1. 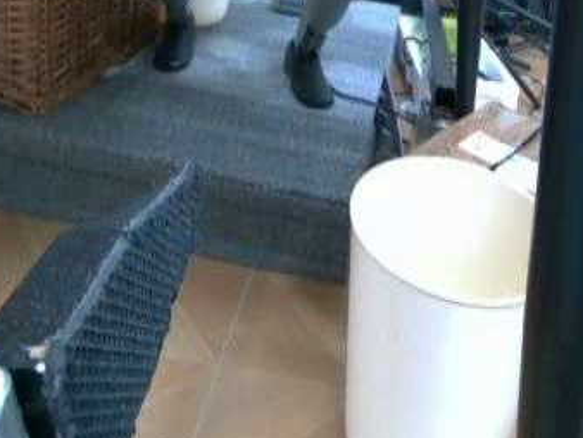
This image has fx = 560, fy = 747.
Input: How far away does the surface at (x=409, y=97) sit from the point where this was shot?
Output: 149.4 cm, roughly.
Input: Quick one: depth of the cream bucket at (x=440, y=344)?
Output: 50.9 cm from the camera.
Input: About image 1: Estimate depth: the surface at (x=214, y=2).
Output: 136.9 cm, roughly.
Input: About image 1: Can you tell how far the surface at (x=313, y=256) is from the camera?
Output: I'd estimate 90.9 cm.
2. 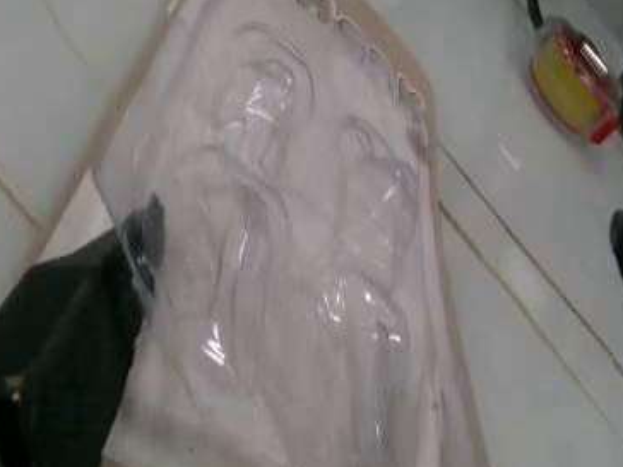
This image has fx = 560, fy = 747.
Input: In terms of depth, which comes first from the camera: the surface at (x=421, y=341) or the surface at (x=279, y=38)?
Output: The surface at (x=421, y=341), it seems.
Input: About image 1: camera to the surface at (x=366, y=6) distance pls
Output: The camera is 168.6 cm from the surface at (x=366, y=6).
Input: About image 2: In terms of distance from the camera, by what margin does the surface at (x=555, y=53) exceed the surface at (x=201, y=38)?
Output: Just about 14.4 cm.
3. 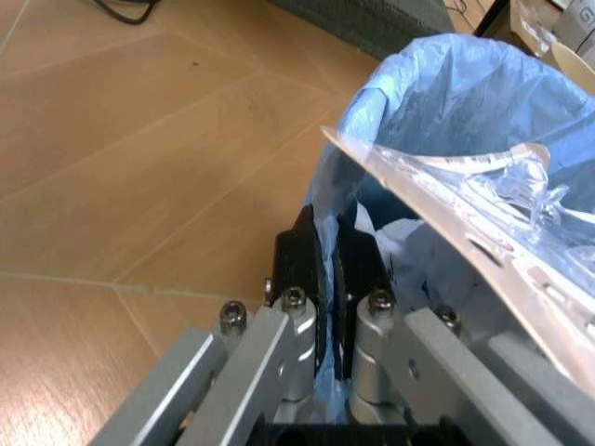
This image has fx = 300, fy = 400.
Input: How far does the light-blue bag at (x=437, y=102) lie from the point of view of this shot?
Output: 15.0 cm.
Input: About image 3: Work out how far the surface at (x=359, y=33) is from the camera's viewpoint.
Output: Somewhere near 81.4 cm.
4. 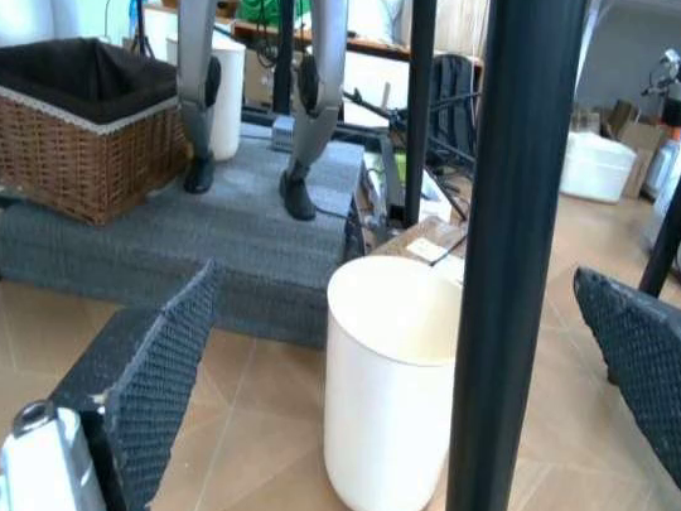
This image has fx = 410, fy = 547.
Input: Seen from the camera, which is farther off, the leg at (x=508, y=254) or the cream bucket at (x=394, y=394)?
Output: The cream bucket sits farther back.
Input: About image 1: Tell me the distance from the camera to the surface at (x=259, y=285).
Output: The camera is 90.7 cm from the surface at (x=259, y=285).
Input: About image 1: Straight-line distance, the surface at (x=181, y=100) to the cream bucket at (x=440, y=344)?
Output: Close to 71.7 cm.
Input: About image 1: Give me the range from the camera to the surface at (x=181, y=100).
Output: About 108.8 cm from the camera.
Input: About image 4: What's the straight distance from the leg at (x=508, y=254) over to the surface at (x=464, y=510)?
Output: They're about 14.6 cm apart.
